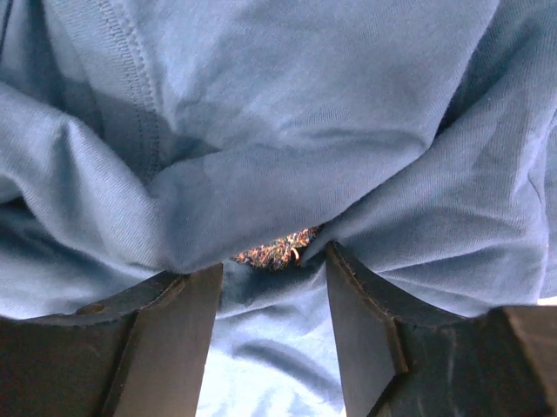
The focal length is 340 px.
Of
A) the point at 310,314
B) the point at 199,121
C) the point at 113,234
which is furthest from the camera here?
the point at 310,314

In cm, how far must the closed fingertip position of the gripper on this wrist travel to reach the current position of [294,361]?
8.9

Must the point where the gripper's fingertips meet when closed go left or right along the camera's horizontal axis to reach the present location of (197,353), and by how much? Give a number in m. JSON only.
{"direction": "left", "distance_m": 0.023}

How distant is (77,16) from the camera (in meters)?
0.105

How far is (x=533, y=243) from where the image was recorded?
0.123 meters

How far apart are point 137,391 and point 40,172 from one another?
0.206 ft

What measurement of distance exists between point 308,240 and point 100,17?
0.351ft

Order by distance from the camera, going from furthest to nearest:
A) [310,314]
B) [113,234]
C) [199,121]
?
[310,314]
[199,121]
[113,234]

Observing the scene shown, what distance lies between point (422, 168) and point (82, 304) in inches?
5.24

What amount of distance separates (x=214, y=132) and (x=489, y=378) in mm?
109

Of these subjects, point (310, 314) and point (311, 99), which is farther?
point (310, 314)

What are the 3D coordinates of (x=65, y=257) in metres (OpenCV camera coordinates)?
(-0.080, 0.019, 0.124)

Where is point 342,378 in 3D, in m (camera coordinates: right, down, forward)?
(0.019, 0.057, 0.112)

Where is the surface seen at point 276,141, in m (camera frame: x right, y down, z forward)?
(-0.003, -0.022, 0.114)

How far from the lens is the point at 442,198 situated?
0.116 meters

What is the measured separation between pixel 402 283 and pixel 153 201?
10.3 cm

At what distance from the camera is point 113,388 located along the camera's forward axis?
2.49 inches

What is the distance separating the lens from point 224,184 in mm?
109

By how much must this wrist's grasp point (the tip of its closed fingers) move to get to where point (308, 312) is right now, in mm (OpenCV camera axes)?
(17, 37, 30)

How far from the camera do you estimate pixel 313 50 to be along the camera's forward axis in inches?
3.80

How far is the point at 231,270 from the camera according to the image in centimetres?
15.8

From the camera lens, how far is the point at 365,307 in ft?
0.260

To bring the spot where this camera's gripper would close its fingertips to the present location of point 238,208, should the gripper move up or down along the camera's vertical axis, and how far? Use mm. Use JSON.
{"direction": "up", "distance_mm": 18}

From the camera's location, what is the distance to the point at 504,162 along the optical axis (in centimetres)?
11.1

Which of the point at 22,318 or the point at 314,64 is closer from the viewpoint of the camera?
the point at 314,64

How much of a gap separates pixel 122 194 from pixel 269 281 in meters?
0.084
